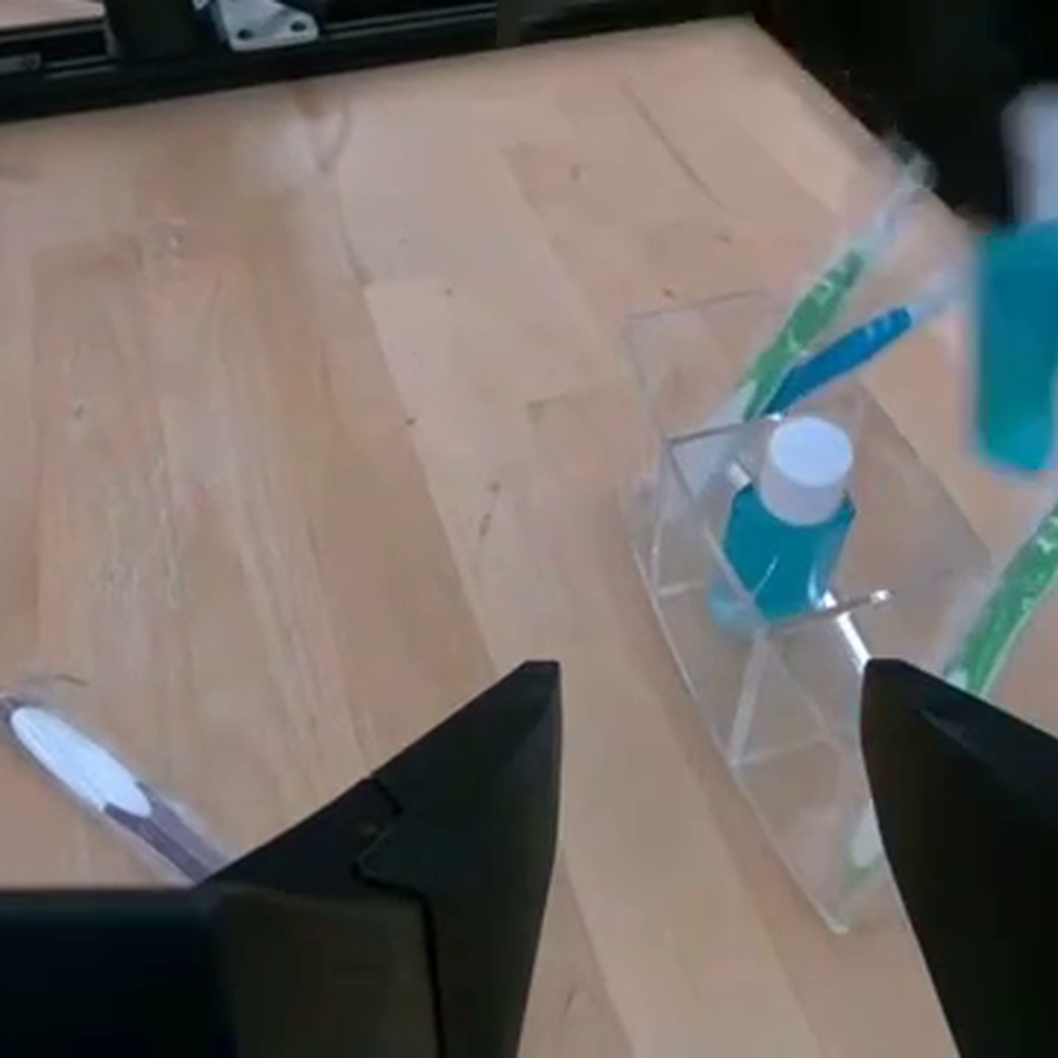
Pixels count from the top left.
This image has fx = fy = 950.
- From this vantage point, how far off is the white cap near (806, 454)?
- Depth: 26.6 centimeters.
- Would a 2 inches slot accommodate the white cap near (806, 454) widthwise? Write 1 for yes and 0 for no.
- 1
